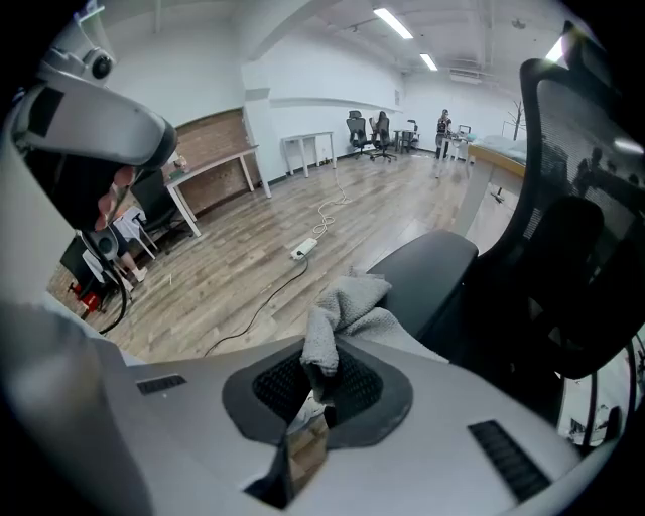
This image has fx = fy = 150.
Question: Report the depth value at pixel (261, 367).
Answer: Pixel (261, 367) is at a depth of 6.0 centimetres.

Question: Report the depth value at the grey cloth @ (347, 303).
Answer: The grey cloth @ (347, 303) is at a depth of 11.4 centimetres.

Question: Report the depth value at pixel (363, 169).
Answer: Pixel (363, 169) is at a depth of 263.0 centimetres.

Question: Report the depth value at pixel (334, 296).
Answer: Pixel (334, 296) is at a depth of 11.4 centimetres.

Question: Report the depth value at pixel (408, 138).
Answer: Pixel (408, 138) is at a depth of 371.1 centimetres.

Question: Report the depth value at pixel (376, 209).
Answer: Pixel (376, 209) is at a depth of 150.2 centimetres.

